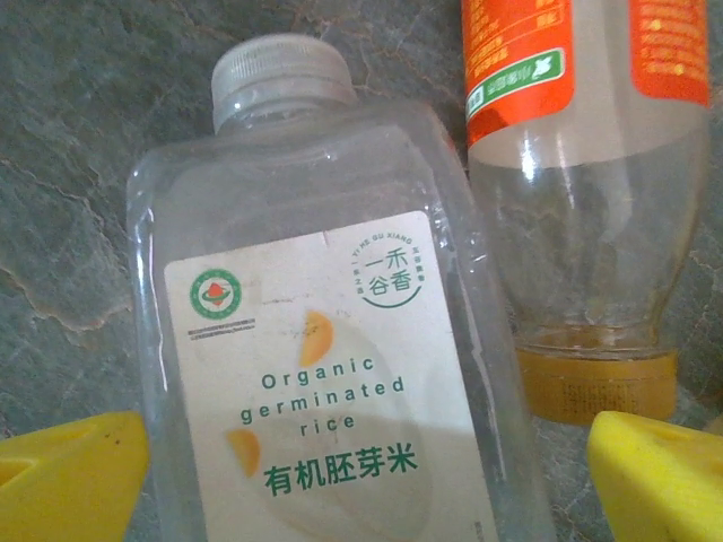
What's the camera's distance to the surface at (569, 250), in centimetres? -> 10.6 centimetres.
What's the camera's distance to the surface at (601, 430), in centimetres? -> 8.9 centimetres.
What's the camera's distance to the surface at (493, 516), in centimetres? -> 9.1 centimetres.
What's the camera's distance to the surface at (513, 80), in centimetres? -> 10.3 centimetres.
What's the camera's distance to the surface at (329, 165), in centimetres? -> 10.2 centimetres.
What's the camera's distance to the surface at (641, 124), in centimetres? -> 9.2 centimetres.
